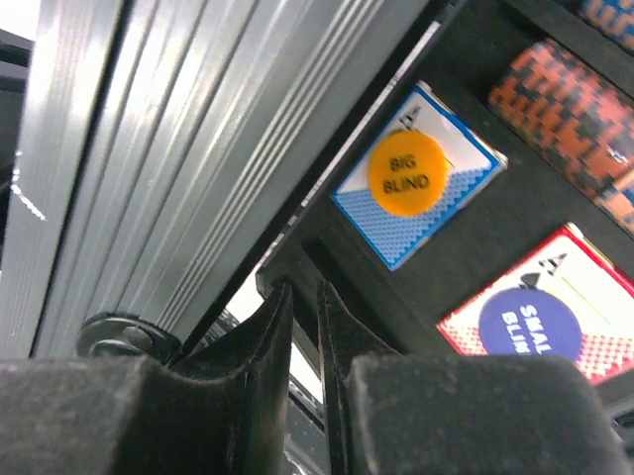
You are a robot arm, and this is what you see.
Q1. Looking at this photo, what's the depth of the spot at (434, 103)? Give it in metres.
A1. about 0.211 m

Q2. the depth at the spot at (560, 392)? Give it in metres.
A2. about 0.031 m

Q3. In the actual world, the spot at (598, 234) is how far from the spot at (560, 392)? Give it in metres.
A3. about 0.185 m

Q4. Which object lies further away from the lens, the spot at (480, 250) or the spot at (614, 114)?
A4. the spot at (480, 250)

Q5. distance the spot at (144, 379) and the spot at (599, 73)
Give it in metres.
A5. about 0.212 m

Q6. the camera and the spot at (598, 234) less than 0.35 m apart? Write 1 for yes and 0 for no.
A6. 1

Q7. From the camera's point of view, which is nearer: the spot at (144, 379) or the spot at (599, 73)?
A7. the spot at (144, 379)

